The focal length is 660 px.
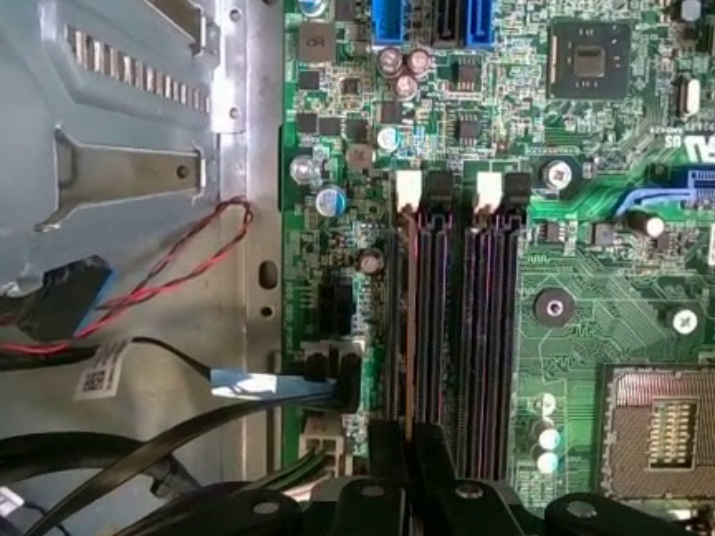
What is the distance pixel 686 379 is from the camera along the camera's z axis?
0.643 feet

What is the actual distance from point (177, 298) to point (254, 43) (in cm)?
7.9

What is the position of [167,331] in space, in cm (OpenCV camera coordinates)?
(-5.8, 1.9, 20.1)

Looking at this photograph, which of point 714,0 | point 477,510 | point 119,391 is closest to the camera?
point 477,510

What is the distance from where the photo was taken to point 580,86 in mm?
182

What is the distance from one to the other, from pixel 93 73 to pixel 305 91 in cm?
9.1

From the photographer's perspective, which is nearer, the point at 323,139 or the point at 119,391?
the point at 323,139

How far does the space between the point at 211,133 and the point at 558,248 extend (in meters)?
0.105

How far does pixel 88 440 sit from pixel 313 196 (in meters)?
0.091

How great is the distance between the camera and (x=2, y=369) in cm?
19.9

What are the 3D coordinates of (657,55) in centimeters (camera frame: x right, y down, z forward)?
(8.5, -6.0, 18.2)

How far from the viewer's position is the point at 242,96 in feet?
0.630

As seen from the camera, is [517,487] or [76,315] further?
[517,487]

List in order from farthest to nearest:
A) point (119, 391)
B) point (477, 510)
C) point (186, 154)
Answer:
point (119, 391)
point (186, 154)
point (477, 510)

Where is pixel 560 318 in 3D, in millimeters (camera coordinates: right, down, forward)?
(60, 15, 193)

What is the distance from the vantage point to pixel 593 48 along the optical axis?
18.0 centimetres

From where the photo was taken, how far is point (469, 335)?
0.189m

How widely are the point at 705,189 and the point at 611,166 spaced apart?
26 millimetres

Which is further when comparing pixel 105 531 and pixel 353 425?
pixel 105 531

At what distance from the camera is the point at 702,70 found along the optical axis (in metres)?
0.182

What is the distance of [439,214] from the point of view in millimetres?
175

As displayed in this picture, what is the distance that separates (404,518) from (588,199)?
0.115 meters

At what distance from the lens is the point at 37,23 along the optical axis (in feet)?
0.260
